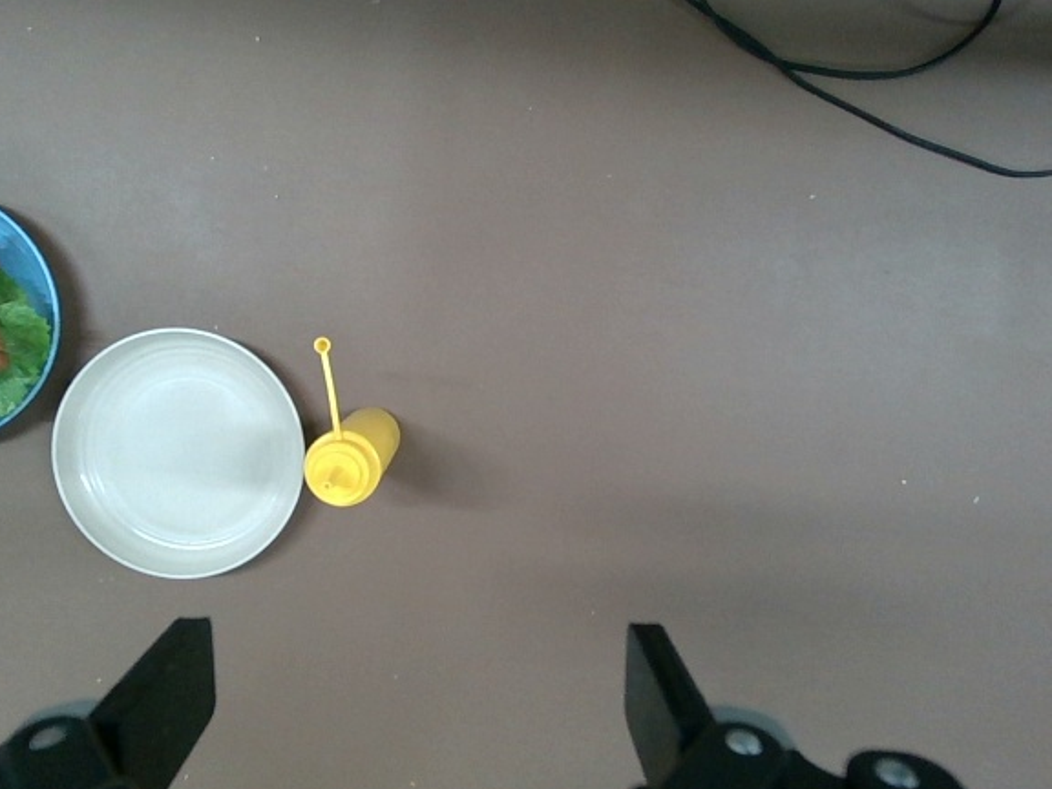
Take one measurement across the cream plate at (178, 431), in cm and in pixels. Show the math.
True size: about 19.8 cm
Edges: (178, 329), (178, 578)
Size in the image = 578 - 329 = 249 px
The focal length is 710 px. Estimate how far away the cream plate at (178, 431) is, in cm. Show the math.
Depth = focal length * true size / size in the image = 710 * 19.8 / 249 = 56.5 cm
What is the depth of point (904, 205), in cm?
57.2
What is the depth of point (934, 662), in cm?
60.1
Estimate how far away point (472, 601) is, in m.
0.59
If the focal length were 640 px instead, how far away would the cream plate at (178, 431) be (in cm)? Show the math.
Depth = focal length * true size / size in the image = 640 * 19.8 / 249 = 50.9 cm
